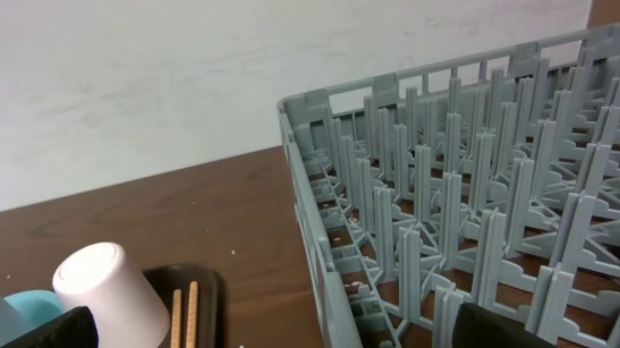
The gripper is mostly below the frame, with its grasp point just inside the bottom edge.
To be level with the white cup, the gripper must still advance 146 millimeters.
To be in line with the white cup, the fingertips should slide 122 millimeters to the left.
